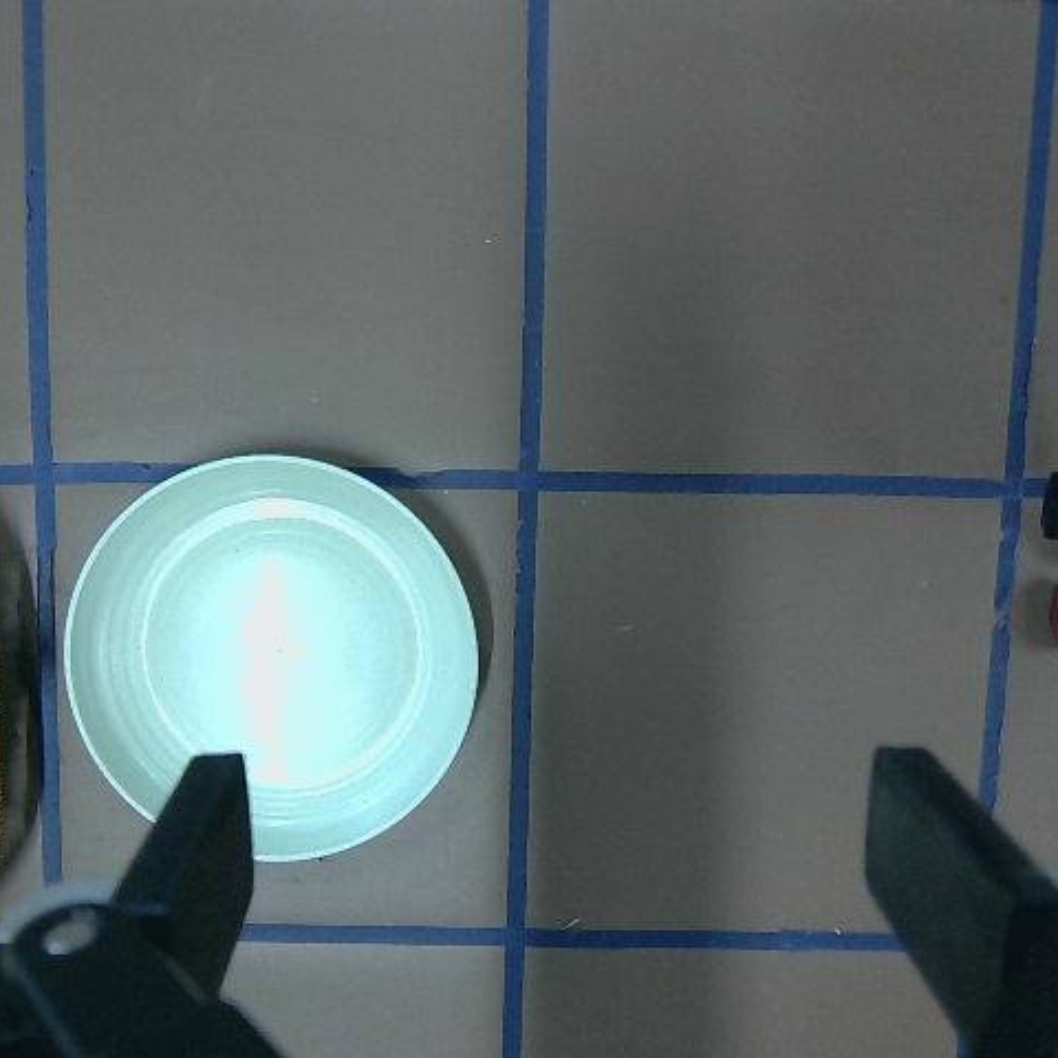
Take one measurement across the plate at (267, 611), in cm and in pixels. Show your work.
Physical size ≈ 19.8 cm
Opposite edges: (77, 582), (466, 725)
Size in pixels = √((466 − 77)² + (725 − 582)²) = 414 px
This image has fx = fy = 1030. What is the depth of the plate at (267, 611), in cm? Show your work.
Depth = focal length × physical size / size in pixels = 1030 × 19.8 / 414 = 49.3 cm
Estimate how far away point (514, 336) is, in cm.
50.2
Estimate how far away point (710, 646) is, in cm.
51.7
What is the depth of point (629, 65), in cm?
48.9
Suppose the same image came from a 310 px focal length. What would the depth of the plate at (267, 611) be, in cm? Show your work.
Depth = focal length × physical size / size in pixels = 310 × 19.8 / 414 = 14.8 cm
